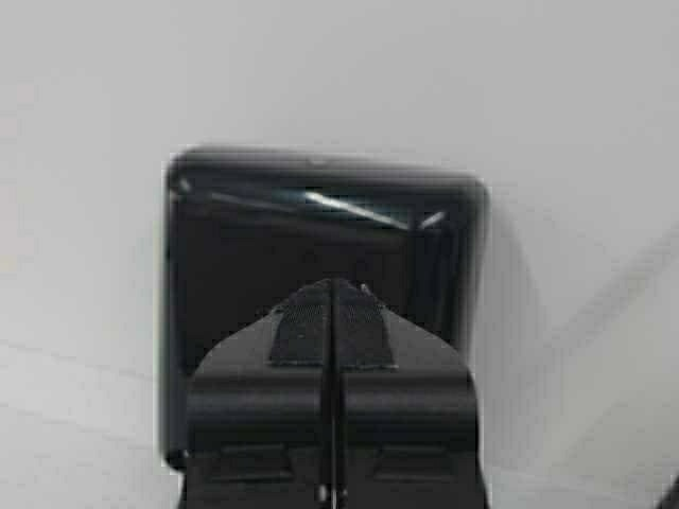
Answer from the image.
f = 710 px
Depth-wise, the surface at <41, 264> or the surface at <484, 108>: which comes first? Tell me briefly.
Answer: The surface at <484, 108>, I think.
depth of the surface at <512, 427>
Tell me briefly.
Answer: Maybe 30.6in.
What's the spatial distance between the surface at <84, 484> and the surface at <630, 381>? Tell me briefly.
Answer: Approximately 25.0in.
Which is the more distant of the surface at <84, 484> and the surface at <529, 22>? Tell me briefly.
Answer: The surface at <84, 484>.
Say the depth of the surface at <630, 381>. Tell me briefly.
Answer: Somewhere near 28.7in.
